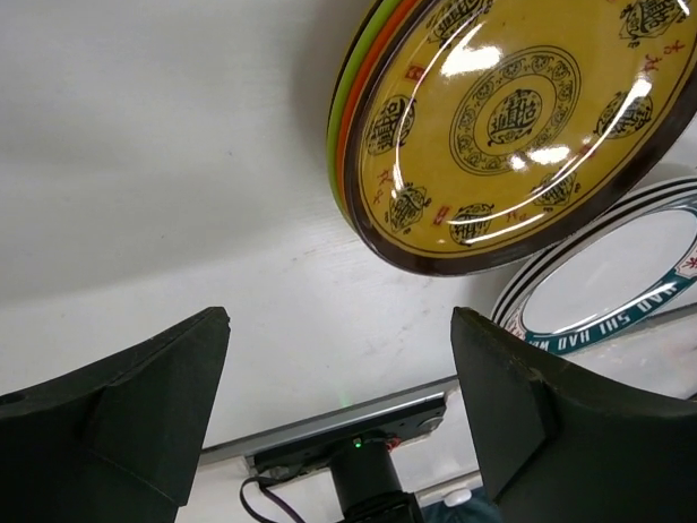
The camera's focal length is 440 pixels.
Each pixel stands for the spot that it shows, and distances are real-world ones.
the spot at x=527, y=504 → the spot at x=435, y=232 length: 0.13 metres
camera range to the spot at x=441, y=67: 0.14 metres
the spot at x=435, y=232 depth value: 0.20 metres
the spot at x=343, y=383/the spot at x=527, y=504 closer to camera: the spot at x=527, y=504
